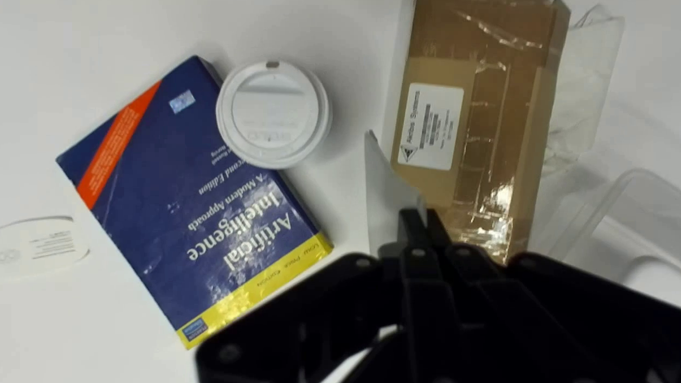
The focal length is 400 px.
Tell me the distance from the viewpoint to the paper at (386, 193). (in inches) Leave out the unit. 7.1
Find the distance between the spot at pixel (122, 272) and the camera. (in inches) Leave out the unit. 18.0
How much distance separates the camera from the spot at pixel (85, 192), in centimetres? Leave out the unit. 40.6
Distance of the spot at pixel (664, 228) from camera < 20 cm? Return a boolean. False
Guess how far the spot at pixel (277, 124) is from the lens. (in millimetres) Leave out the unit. 311
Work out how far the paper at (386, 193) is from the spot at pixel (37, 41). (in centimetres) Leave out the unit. 47.4
